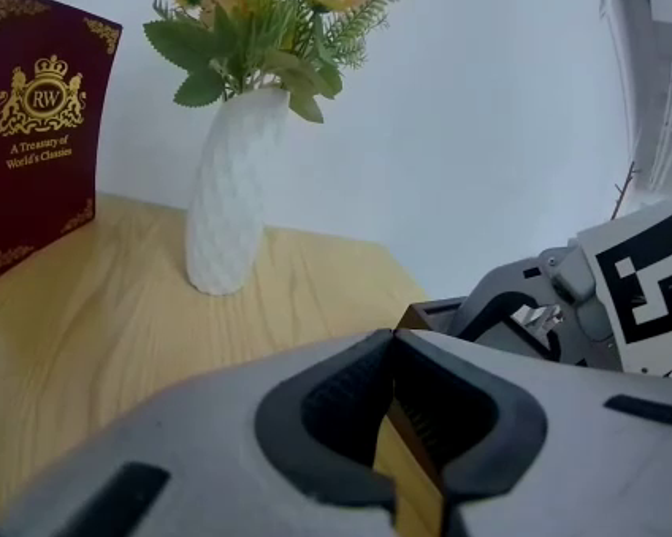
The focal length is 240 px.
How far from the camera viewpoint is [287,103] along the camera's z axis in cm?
17.4

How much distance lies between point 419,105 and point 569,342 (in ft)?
1.459

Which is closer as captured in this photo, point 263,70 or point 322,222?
point 263,70

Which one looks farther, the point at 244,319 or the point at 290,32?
the point at 244,319

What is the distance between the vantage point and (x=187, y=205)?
1.145 ft

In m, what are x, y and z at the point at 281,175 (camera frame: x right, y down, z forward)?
(-0.093, -0.147, 0.370)

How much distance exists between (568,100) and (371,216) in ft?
2.996

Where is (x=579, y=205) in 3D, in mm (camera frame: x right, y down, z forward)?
(1412, -302, 920)

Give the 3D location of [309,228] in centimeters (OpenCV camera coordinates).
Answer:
(-4.9, -7.2, 44.4)

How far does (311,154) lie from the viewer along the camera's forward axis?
0.365 metres

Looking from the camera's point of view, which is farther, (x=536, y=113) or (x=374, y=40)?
(x=536, y=113)

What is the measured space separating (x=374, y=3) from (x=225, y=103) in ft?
0.465

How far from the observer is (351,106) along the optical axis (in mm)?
335

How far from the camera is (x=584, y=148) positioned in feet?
2.171

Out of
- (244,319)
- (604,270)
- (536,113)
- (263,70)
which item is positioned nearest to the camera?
(604,270)

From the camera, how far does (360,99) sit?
33.1 centimetres

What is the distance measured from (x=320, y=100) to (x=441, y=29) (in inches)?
11.41

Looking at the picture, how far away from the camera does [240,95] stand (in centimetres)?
15.0

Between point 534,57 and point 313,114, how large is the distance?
71.8cm

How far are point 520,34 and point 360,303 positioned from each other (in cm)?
76.0

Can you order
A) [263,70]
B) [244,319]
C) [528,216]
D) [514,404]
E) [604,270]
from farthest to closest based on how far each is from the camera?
[528,216] > [244,319] > [263,70] > [604,270] > [514,404]

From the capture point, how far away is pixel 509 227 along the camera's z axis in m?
0.698

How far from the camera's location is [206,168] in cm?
17.6
